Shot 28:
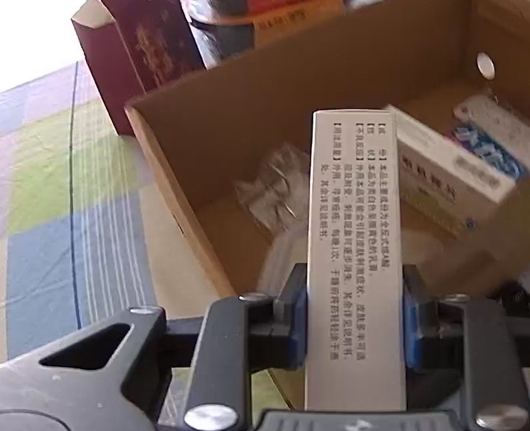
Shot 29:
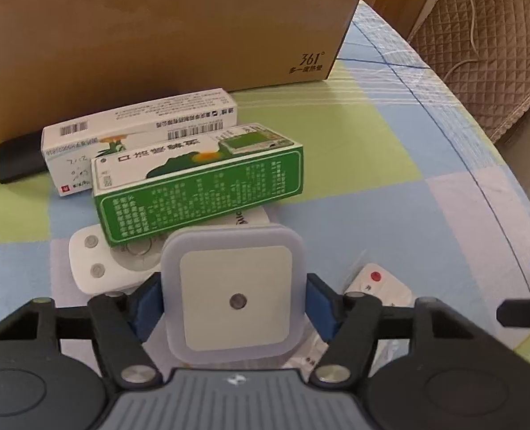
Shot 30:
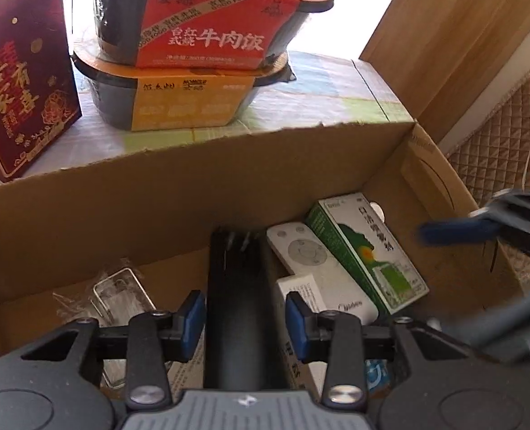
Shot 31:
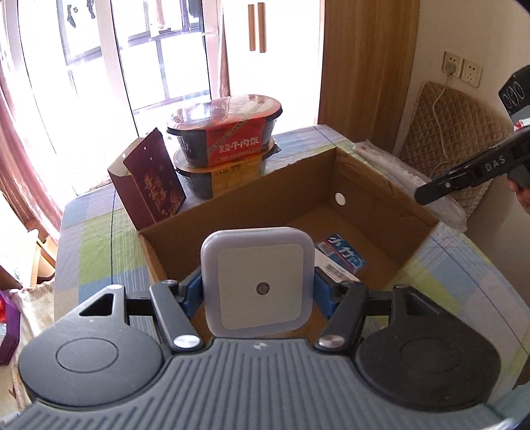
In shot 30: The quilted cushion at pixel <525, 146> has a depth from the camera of 63.6 centimeters.
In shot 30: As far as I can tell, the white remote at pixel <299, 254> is 26.5 centimeters from the camera.
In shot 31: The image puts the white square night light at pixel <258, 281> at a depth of 11.9 centimeters.
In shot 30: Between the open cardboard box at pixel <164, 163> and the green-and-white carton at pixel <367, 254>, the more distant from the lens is the green-and-white carton.
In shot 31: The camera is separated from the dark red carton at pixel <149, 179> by 36.6 centimeters.
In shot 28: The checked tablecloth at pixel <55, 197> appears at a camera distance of 48.2 centimeters.
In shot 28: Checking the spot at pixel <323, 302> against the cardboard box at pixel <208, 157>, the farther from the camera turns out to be the cardboard box at pixel <208, 157>.
